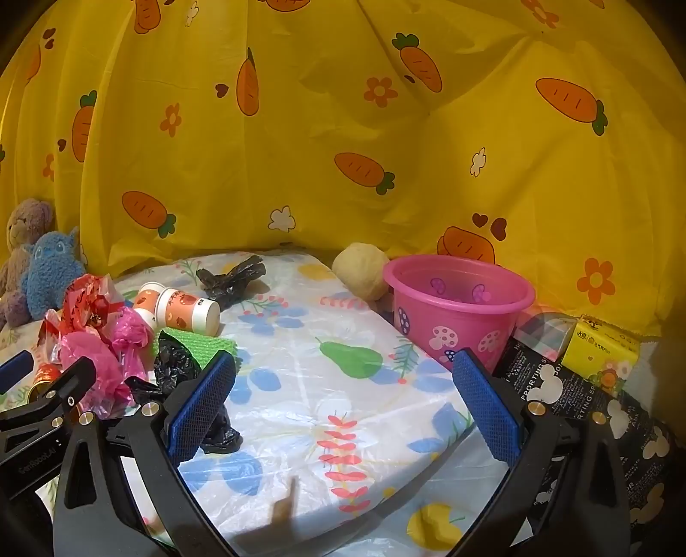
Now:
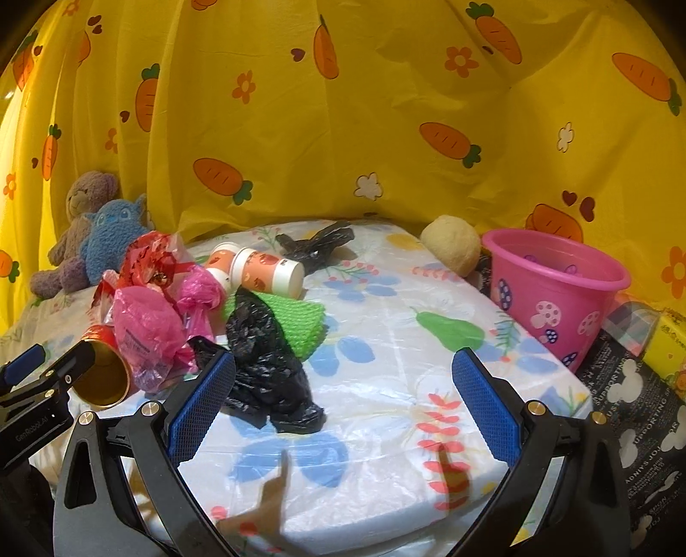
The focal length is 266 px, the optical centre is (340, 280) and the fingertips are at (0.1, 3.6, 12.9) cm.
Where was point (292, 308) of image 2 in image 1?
[209, 345]
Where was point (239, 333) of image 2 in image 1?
[164, 372]
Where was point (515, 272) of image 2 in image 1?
[411, 302]
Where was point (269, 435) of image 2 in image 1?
[198, 456]
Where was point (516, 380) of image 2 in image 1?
[414, 399]
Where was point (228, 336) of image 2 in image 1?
[156, 374]
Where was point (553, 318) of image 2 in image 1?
[450, 340]
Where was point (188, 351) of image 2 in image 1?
[125, 387]
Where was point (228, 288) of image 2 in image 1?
[154, 327]
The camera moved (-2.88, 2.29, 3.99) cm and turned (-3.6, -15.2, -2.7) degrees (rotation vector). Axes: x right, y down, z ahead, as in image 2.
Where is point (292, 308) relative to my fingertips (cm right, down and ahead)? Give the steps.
Match in image 1: (209, 345)
Lens distortion: too large to triangulate
Estimated depth: about 27.7 cm
Right of the camera = (x - centre x) * depth / focal length = (292 - 340) * 27.7 / 266 = -5.0 cm
Down from the camera = (y - centre y) * depth / focal length = (308 - 280) * 27.7 / 266 = 2.9 cm
From the fingertips = (right, down, depth) - fingertips = (-5.0, 2.9, 27.7) - (0.1, 3.6, 12.9) = (-5.1, -0.7, 14.8) cm
If I closed now, would that point be between the fingertips? no
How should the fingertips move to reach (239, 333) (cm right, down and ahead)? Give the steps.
Match in image 1: (164, 372)
Lens distortion: too large to triangulate
Estimated depth: about 19.4 cm
Right of the camera: about -7.9 cm
Down from the camera: about 4.1 cm
From the fingertips = (right, down, depth) - fingertips = (-7.9, 4.1, 19.4) - (0.1, 3.6, 12.9) = (-8.0, 0.5, 6.5) cm
If I closed now, would that point be between the fingertips? no
